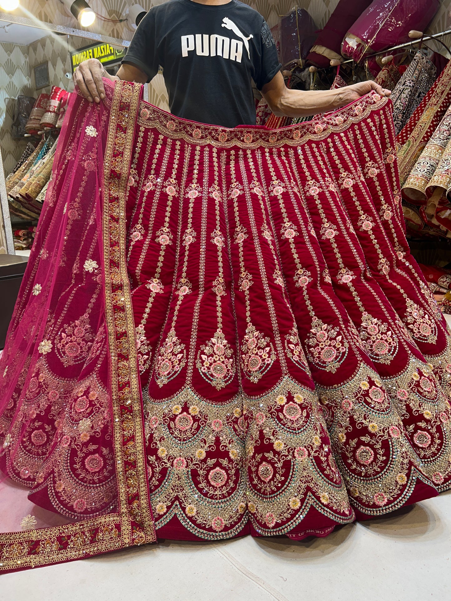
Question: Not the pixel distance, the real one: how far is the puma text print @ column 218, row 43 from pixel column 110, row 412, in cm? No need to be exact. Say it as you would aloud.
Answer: One hundred thirty-one centimetres

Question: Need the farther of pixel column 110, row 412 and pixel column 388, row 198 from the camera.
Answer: Pixel column 388, row 198

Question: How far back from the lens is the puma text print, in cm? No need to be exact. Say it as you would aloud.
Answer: One hundred ninety-five centimetres

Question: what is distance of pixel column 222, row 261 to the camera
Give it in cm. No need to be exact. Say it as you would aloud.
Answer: One hundred sixty-one centimetres

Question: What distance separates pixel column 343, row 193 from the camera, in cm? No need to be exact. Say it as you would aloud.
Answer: One hundred eighty-one centimetres

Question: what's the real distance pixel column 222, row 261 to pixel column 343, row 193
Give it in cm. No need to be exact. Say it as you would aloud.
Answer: Forty-nine centimetres

